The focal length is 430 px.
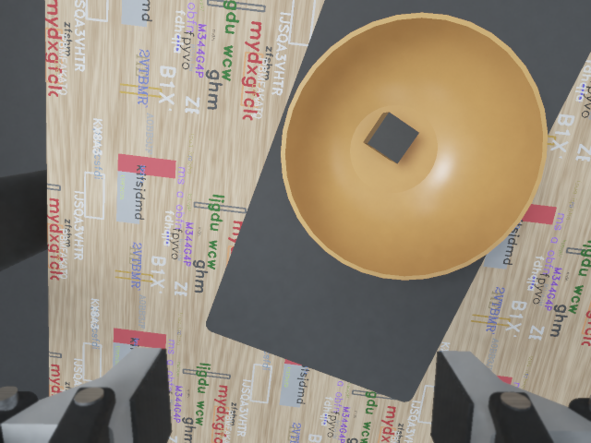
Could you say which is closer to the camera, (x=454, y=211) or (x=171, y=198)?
(x=454, y=211)

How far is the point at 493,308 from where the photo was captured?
1.260 ft

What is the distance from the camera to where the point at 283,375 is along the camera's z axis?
0.405 metres

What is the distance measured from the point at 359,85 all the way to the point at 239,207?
142mm

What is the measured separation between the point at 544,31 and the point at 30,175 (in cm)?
51.4

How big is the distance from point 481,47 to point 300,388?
32.5 centimetres

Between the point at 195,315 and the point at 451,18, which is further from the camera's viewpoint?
the point at 195,315

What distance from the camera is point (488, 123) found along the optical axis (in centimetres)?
32.2

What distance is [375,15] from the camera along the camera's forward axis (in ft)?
1.094

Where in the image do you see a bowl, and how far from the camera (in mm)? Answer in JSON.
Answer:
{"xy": [445, 167], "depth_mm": 351}

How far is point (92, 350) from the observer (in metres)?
0.406

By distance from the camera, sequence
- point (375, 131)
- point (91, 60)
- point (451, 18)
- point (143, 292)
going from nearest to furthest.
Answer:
point (451, 18)
point (375, 131)
point (91, 60)
point (143, 292)

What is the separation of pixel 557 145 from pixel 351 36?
20.4cm

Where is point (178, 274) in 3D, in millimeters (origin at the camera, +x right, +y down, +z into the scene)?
(-106, 48, 386)

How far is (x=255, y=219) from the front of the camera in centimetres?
37.2

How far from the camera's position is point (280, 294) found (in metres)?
0.387

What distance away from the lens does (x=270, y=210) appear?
37.0 cm

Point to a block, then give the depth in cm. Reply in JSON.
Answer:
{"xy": [391, 137], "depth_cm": 32.2}

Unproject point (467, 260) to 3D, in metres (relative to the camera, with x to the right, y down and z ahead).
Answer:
(0.123, 0.028, 0.303)
